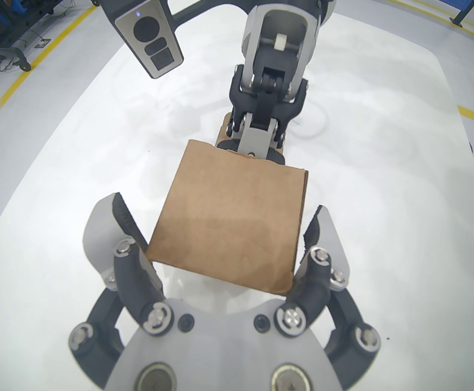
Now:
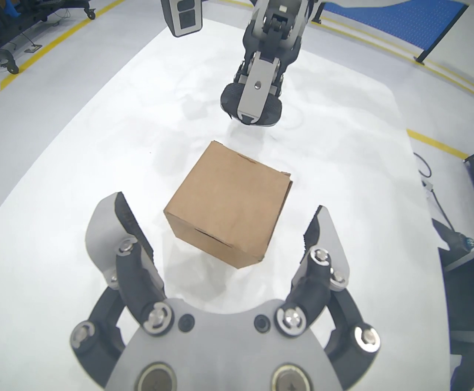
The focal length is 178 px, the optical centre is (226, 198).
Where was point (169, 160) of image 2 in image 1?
[167, 160]
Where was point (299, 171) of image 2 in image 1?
[324, 166]
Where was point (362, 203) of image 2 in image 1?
[404, 201]
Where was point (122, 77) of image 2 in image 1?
[114, 65]
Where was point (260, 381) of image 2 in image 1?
on the gripper
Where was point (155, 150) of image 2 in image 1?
[152, 149]
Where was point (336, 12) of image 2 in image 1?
out of view
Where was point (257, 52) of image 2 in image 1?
moved
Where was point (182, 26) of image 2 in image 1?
moved
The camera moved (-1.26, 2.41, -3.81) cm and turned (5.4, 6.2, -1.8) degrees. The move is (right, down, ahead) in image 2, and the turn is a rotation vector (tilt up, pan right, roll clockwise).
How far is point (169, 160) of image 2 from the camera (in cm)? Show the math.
Same point in image 1: (167, 160)
Lens distortion: small
Without the rotation = (167, 160) rotated by (-5.4, -6.2, 1.8) degrees = (147, 174)
Shift in x = 147 - 169 = -22 px
Pixels from centre = 147 - 226 = -79 px
Depth = (focal length · move right - pixels from centre · move ahead) / shift = (178 · (-1.26) - (-79) · (-3.81)) / (-22) = (-224.28 - 300.99) / (-22) = -525.27 / (-22) = 23.9 cm
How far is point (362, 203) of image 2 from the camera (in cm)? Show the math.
Same point in image 1: (404, 201)
Lens distortion: too large to triangulate
Depth ≈ 26.4 cm
